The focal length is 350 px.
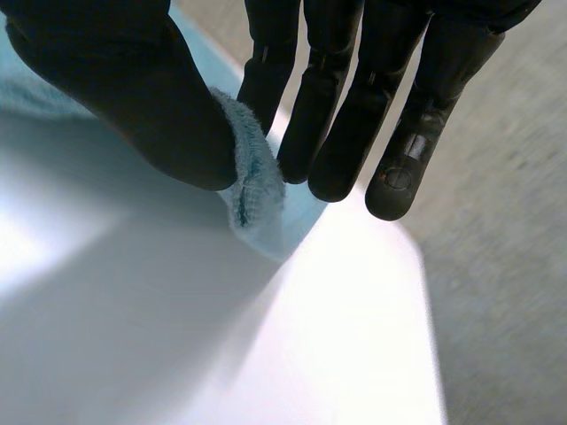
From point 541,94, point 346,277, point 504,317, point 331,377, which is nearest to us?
point 331,377

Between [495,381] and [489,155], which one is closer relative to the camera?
[489,155]

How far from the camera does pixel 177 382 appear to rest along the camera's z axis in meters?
0.169

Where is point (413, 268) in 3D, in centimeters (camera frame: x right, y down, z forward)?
(18.7, 8.3, 49.0)

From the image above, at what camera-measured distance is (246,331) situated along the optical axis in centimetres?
21.5

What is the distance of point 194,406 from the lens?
0.168 metres

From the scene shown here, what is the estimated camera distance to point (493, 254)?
0.626 metres

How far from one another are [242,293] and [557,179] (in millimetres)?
567

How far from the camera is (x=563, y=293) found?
1.998 feet

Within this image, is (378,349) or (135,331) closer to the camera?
(135,331)

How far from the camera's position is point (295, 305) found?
26.1 centimetres

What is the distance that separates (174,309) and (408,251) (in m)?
0.410

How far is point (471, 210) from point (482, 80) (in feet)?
0.711

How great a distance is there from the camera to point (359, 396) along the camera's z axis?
10.15 inches

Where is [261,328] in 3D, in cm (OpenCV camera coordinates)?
(-1.2, 7.7, 22.5)

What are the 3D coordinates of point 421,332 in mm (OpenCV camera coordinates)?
(160, 140, 395)

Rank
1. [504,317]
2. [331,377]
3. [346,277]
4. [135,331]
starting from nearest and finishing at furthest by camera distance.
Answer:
[135,331] → [331,377] → [346,277] → [504,317]

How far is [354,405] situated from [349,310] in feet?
0.264

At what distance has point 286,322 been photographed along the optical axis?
0.244 m

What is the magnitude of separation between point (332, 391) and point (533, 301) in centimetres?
58.3

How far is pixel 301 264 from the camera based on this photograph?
296mm

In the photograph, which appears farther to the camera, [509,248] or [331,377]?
[509,248]

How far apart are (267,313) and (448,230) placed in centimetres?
51.3
